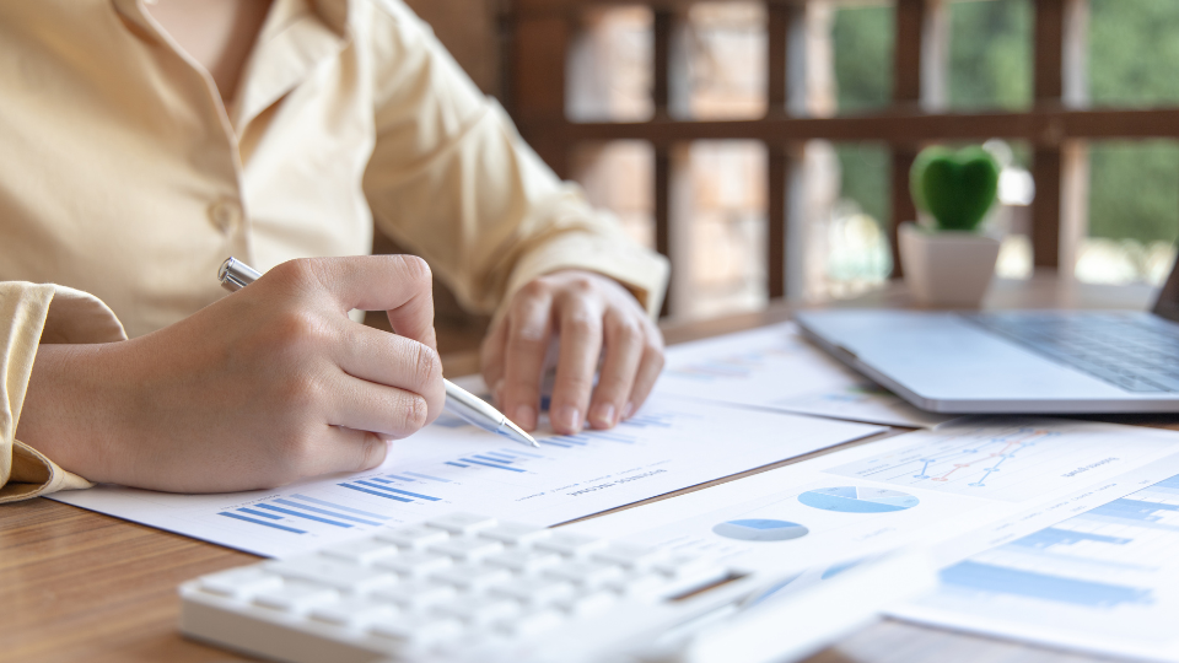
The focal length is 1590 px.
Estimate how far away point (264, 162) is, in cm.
70.6
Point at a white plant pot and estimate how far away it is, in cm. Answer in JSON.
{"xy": [947, 265], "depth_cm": 90.9}
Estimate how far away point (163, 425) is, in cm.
50.0
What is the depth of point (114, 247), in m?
0.640
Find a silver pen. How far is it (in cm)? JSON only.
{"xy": [453, 393], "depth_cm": 54.6}
